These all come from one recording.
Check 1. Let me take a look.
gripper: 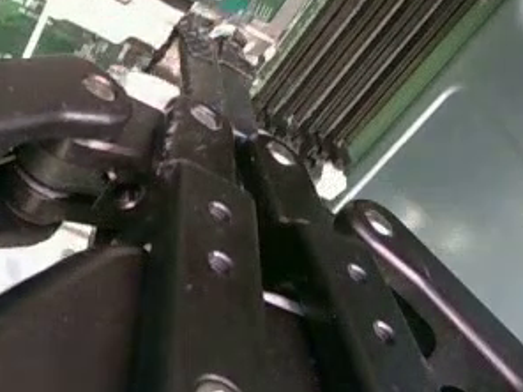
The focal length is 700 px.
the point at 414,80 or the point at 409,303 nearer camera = The point at 409,303.
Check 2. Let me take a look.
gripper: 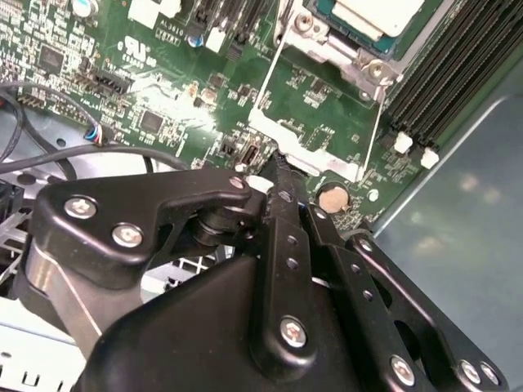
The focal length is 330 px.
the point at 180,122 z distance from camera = 189 millimeters.
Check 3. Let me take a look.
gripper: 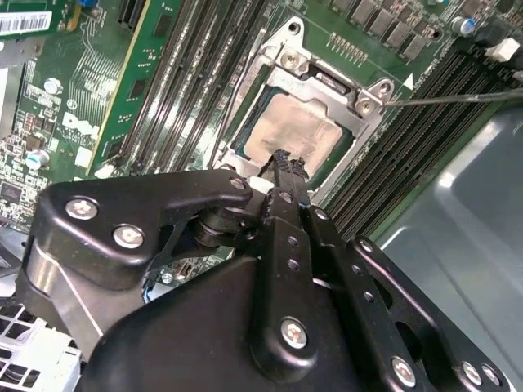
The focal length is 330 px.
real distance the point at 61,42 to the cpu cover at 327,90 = 130 millimeters.
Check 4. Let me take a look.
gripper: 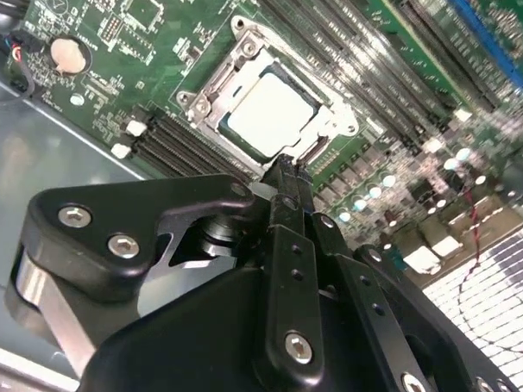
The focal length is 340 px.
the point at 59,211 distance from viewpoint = 69 millimeters.
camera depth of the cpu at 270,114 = 212 millimeters.
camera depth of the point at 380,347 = 70 millimeters.
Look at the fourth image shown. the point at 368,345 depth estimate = 72 millimeters.
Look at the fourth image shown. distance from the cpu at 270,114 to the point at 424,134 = 96 millimeters.
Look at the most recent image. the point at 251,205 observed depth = 111 millimeters.
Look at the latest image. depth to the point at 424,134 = 211 millimeters.
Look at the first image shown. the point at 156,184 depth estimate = 100 millimeters.
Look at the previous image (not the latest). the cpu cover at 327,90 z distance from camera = 161 millimeters.
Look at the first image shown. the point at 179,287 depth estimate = 76 millimeters.
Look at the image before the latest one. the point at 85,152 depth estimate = 183 millimeters.
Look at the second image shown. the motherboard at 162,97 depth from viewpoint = 181 millimeters.
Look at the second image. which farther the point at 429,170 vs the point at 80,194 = The point at 429,170.
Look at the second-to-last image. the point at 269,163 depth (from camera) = 172 millimeters.
